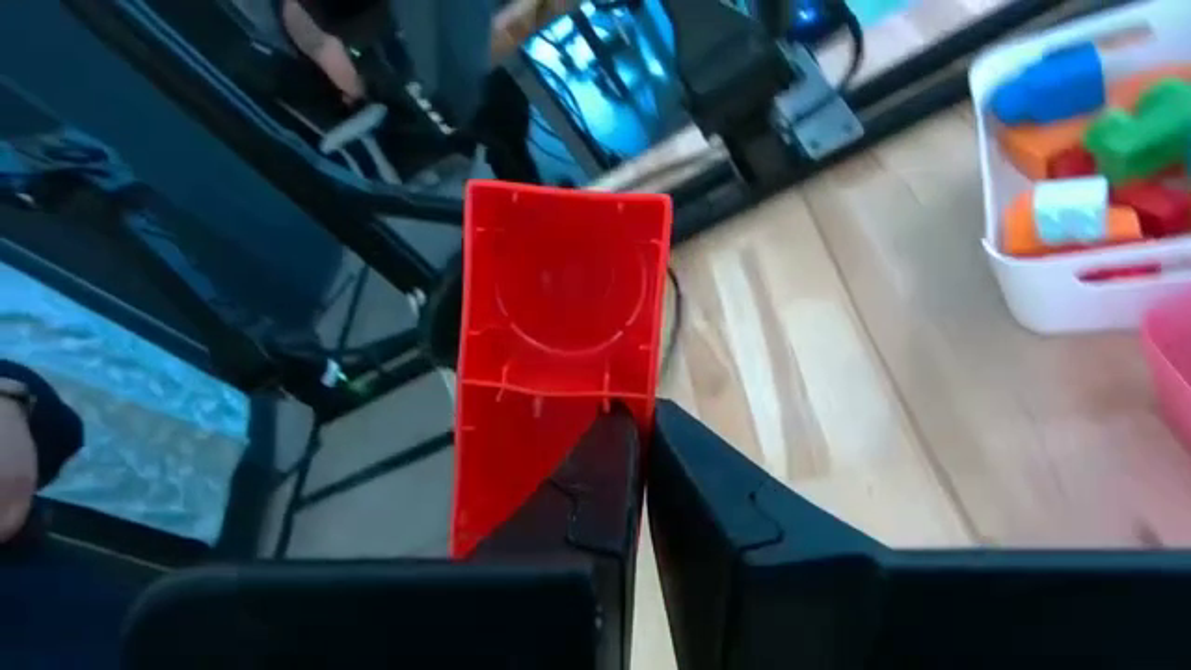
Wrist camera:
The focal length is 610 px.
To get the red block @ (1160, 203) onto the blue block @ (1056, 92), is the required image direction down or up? Up.
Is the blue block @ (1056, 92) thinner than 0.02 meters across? No.
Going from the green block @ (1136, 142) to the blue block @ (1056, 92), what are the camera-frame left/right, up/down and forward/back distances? Left by 0.005 meters, up by 0.050 meters, forward by 0.053 meters.
